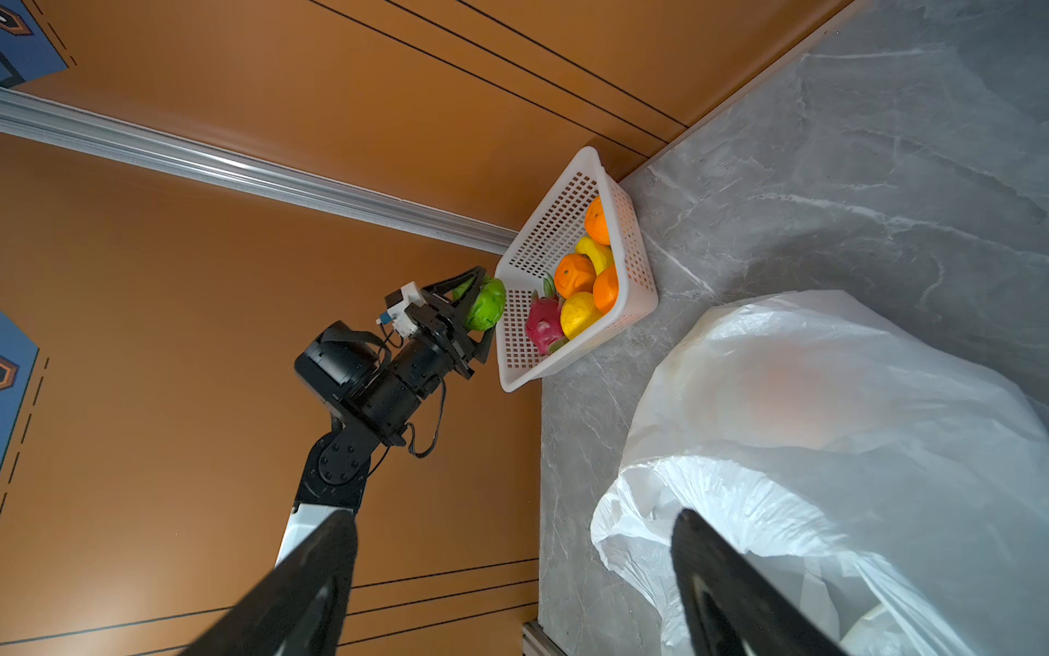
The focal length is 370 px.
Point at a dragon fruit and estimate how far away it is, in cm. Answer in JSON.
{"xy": [544, 331], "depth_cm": 62.0}
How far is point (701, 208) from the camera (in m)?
0.473
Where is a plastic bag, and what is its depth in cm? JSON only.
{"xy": [854, 452], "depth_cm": 21.3}
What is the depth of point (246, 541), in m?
0.550
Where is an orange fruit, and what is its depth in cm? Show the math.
Location: (595, 233)
Endpoints: (591, 204), (599, 243)
Size in pixels = √((599 - 591)² + (243 - 204)²) = 40 px
Physical size ≈ 5.9 cm
Depth = focal length × physical size / size in pixels = 370 × 5.9 / 40 = 54.6 cm
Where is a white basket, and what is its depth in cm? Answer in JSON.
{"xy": [548, 238], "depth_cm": 69.1}
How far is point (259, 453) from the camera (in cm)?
57.8
